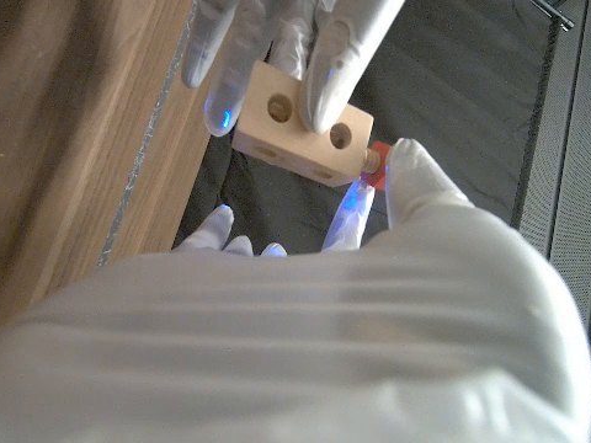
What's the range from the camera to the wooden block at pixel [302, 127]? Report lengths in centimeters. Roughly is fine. 12
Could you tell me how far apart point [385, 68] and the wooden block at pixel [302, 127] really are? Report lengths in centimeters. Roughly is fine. 69
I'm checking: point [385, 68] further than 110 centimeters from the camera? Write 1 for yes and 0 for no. 0
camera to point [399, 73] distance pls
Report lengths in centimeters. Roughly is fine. 71
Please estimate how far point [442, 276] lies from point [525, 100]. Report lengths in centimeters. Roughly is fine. 102
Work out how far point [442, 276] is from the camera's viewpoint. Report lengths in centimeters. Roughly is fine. 6
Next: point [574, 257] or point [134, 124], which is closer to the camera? point [134, 124]
